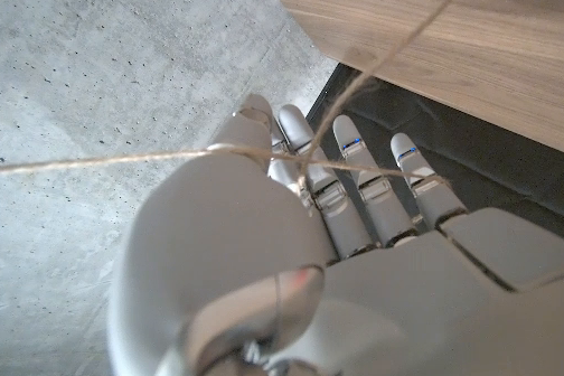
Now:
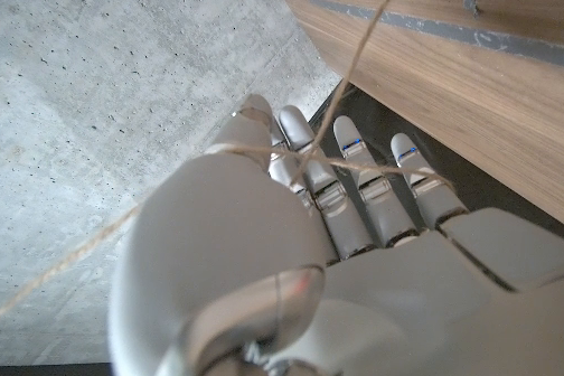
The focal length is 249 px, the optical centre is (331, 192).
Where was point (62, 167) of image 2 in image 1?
[75, 185]
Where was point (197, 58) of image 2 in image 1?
[193, 61]
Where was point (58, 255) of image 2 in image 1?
[81, 273]
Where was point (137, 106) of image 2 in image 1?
[140, 116]
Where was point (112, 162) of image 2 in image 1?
[122, 175]
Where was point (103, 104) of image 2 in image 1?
[108, 118]
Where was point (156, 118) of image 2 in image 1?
[160, 125]
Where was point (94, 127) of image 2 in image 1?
[102, 141]
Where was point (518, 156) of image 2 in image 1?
[530, 93]
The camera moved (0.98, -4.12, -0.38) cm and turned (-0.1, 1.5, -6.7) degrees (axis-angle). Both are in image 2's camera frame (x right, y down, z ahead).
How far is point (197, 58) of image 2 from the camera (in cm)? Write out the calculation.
Match in image 1: (193, 61)
Lens distortion: small, but non-square pixels can throw off triangulation
Depth by eye ~ 68.5 cm
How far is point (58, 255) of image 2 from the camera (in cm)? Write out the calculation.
Match in image 1: (81, 273)
Lens distortion: small, but non-square pixels can throw off triangulation
Depth by eye ~ 80.5 cm
